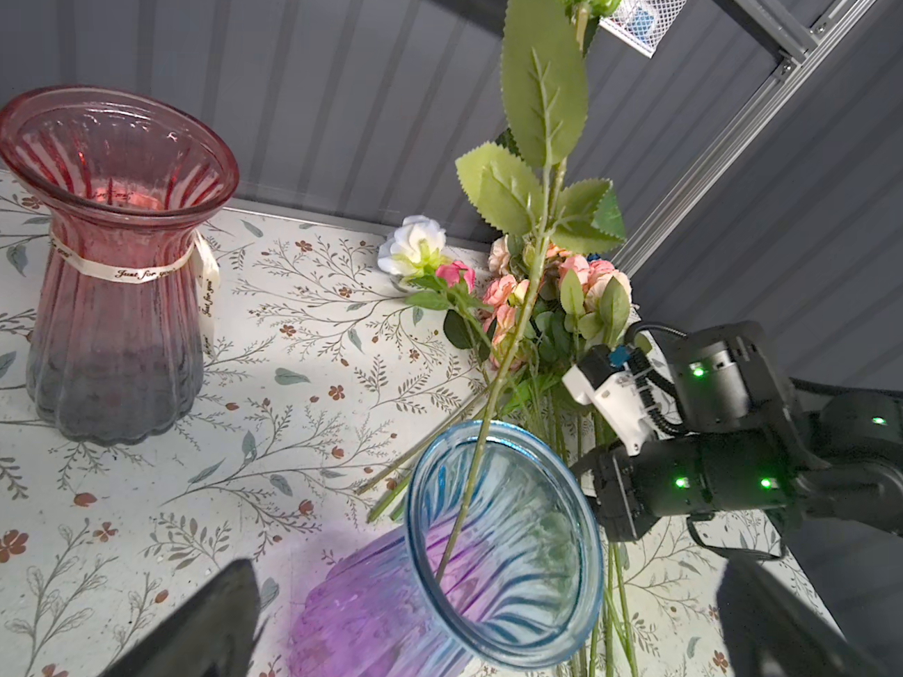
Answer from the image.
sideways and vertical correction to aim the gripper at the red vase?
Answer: 20.8 cm to the left, then 3.7 cm up
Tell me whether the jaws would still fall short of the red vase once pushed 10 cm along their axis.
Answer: Yes
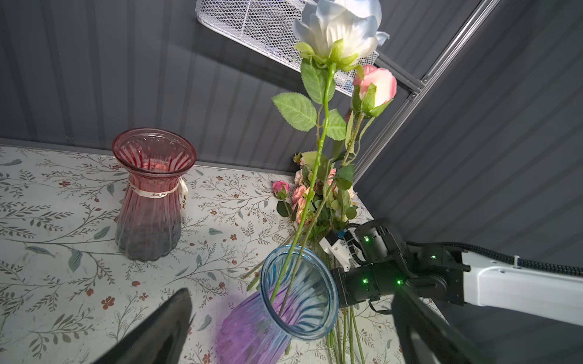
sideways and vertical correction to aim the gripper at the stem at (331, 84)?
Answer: 4.7 cm to the right, then 7.7 cm up
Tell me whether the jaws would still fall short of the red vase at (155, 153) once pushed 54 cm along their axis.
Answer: No
